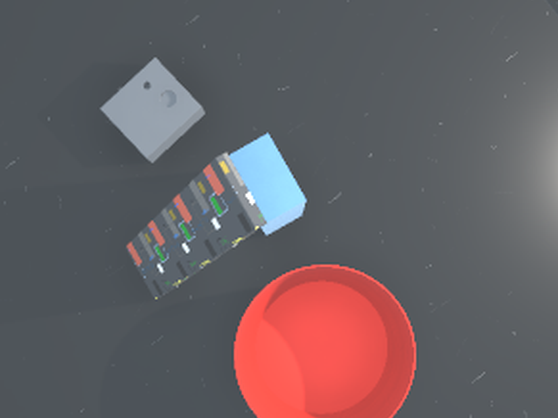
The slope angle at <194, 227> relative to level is 60 degrees.
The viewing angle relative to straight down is 4 degrees.
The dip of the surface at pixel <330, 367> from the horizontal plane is 0 degrees.
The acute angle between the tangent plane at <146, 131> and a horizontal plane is 0 degrees.
